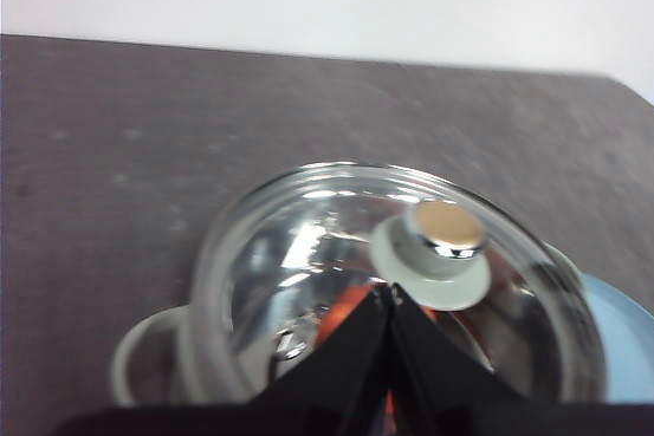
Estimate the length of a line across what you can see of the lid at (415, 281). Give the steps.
Physical size ~ 24.4 cm
Edges: (194, 281), (577, 281)
Size in the image = 577 - 194 = 383 px
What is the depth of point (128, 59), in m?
0.666
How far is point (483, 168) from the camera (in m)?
0.712
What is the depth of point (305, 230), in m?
0.355
